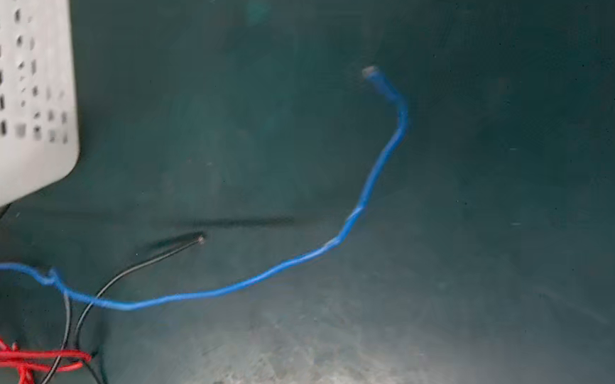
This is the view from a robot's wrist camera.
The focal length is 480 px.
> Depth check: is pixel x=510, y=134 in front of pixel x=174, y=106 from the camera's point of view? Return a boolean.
True
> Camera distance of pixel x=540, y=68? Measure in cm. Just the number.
21.1
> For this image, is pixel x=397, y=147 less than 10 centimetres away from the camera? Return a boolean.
False
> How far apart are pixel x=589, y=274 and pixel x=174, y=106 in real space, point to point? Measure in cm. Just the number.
20.6
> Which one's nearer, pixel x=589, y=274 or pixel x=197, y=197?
pixel x=589, y=274
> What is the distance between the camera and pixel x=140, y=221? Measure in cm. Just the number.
26.7
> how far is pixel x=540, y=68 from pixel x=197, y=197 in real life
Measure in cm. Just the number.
17.0
